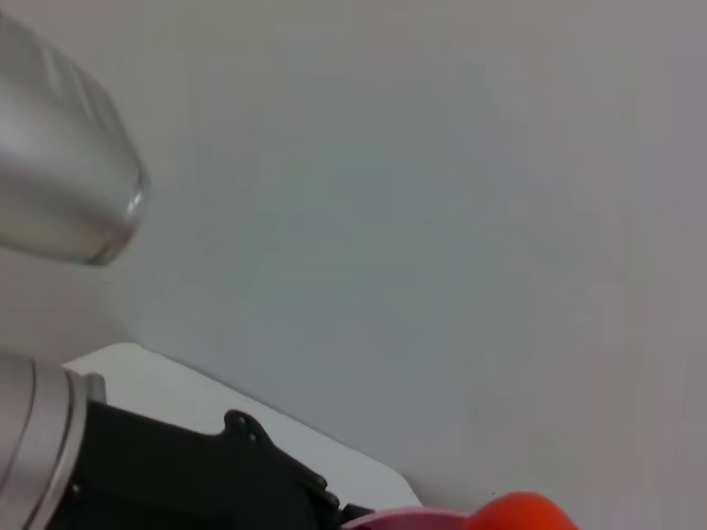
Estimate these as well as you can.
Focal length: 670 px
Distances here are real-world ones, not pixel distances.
Euclidean the spot at pixel x=453, y=73–the spot at pixel x=198, y=130 - 9.7 inches.
the spot at pixel x=453, y=73 range from camera - 16.6 inches.
closest to lens, the spot at pixel x=362, y=146 or the spot at pixel x=198, y=130 - The spot at pixel x=362, y=146.
shallower of the spot at pixel x=154, y=191 and the spot at pixel x=326, y=198 - The spot at pixel x=326, y=198.
measured depth of the spot at pixel x=654, y=400 - 16.5 inches.
the spot at pixel x=352, y=329 distance from viewpoint - 21.4 inches.
